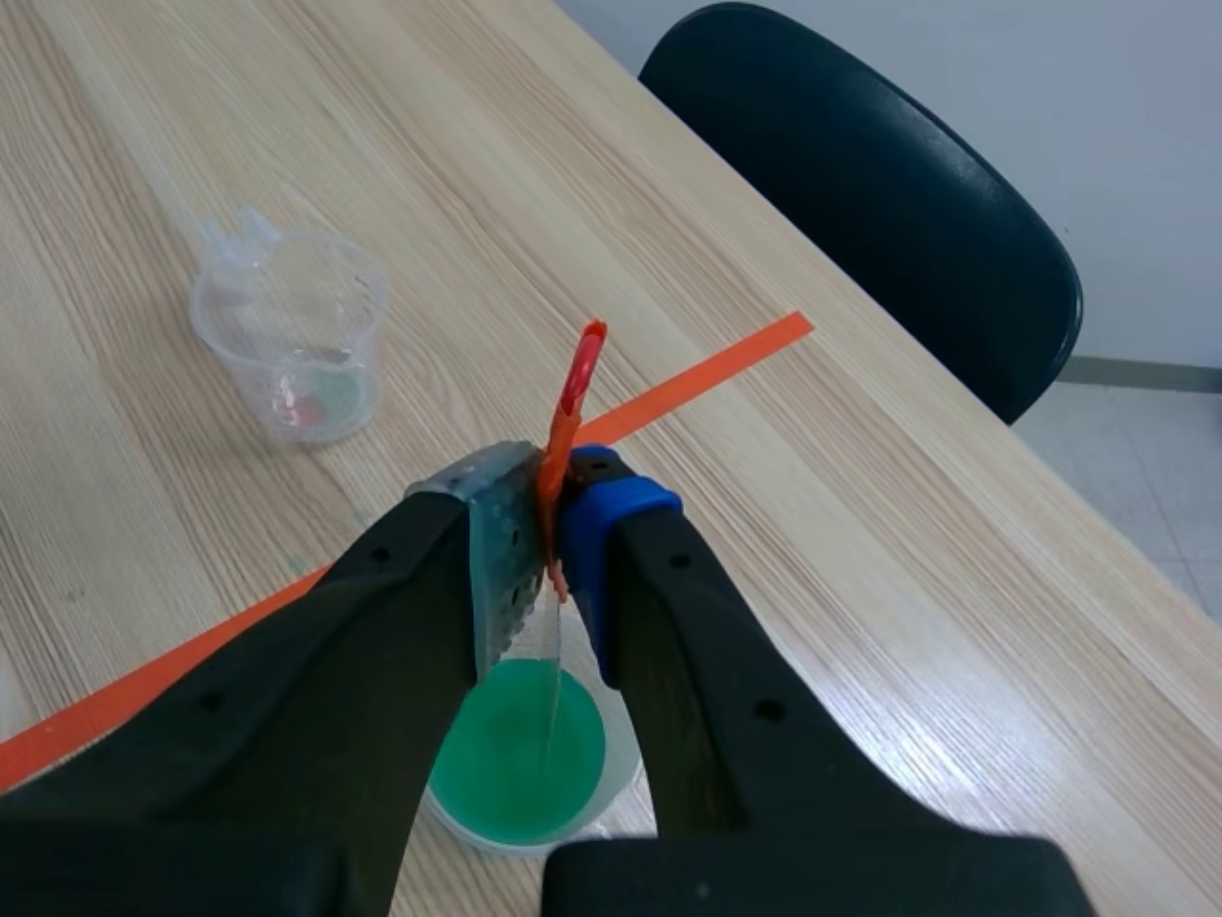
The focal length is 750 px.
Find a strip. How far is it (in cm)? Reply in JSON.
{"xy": [111, 705], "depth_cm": 34.0}
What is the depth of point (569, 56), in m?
0.656
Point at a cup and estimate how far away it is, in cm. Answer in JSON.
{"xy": [287, 304], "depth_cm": 46.8}
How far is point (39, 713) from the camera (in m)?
0.334
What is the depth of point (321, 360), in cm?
45.3
